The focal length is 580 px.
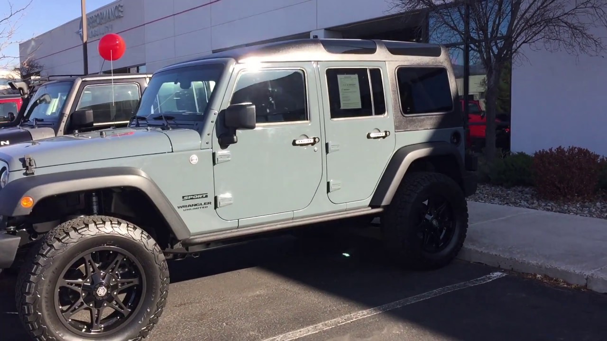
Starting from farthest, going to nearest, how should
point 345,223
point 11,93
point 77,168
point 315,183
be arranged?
point 11,93, point 345,223, point 315,183, point 77,168

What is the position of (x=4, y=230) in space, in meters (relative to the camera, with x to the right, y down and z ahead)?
(-2.03, 0.41, 3.91)

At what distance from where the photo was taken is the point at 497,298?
4941 mm

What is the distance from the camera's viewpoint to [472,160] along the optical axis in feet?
20.4

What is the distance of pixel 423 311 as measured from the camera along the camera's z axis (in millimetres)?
4625

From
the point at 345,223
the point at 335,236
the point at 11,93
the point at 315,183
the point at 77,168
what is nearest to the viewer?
the point at 77,168

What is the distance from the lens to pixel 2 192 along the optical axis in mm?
3773

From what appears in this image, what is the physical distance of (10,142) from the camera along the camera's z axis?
6816 millimetres

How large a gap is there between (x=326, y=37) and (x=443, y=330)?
13.2 m

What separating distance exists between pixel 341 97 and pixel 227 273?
7.08 feet

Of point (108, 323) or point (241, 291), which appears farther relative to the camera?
point (241, 291)

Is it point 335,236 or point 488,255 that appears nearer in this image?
point 488,255

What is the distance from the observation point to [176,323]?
4.53 m

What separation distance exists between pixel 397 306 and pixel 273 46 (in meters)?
2.42

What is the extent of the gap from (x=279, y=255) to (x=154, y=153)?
2.69 metres

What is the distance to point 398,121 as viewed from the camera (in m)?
5.50

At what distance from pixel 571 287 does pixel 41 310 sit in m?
4.37

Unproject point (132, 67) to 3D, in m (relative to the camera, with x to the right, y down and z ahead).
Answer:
(-8.53, -5.12, 28.69)

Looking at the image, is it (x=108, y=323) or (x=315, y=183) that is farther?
(x=315, y=183)

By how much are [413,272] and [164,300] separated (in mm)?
2611

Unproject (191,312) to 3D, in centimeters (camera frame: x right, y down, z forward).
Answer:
(-92, 118, 475)

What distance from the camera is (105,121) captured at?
7473 millimetres

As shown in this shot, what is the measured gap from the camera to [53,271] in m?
3.70
